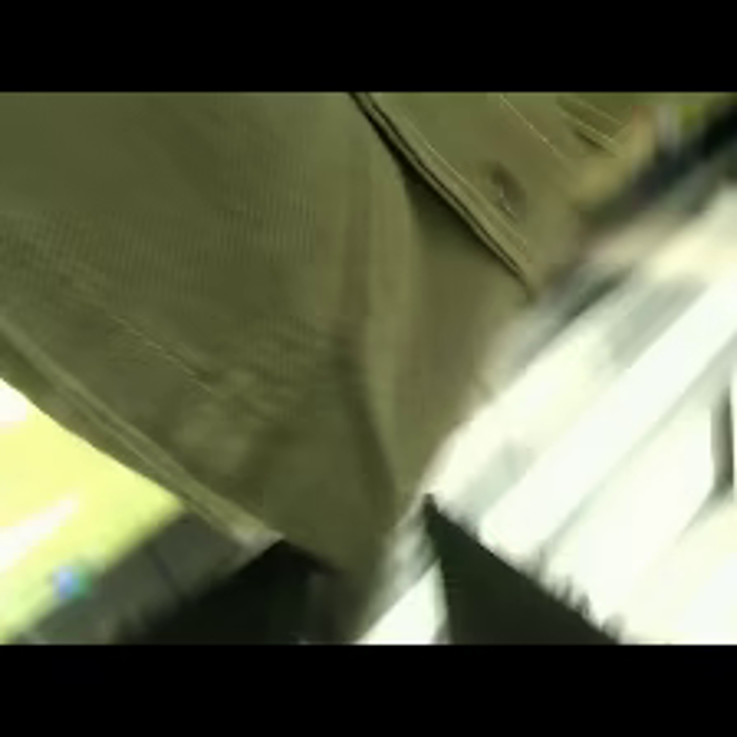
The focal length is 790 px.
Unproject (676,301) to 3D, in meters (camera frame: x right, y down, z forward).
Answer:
(0.204, -0.049, 0.486)

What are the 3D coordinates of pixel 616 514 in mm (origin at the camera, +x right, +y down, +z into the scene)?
(175, 86, 505)

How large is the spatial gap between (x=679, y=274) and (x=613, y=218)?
87 mm

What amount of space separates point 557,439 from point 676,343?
0.396 feet

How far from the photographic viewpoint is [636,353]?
47.2 cm

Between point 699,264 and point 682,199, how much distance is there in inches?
1.94

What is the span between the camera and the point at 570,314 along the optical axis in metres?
0.415

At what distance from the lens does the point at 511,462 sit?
1.357 ft

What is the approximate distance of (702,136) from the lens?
0.462 metres

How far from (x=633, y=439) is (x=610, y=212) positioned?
0.505 feet

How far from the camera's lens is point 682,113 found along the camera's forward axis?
0.441 m

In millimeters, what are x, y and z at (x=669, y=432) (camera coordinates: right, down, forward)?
(215, 34, 522)

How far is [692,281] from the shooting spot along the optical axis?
491 mm

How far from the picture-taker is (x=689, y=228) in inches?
18.71

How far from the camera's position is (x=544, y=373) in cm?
41.3

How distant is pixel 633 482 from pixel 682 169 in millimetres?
195

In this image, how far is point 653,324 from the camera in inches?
18.74

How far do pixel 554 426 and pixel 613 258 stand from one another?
0.097m
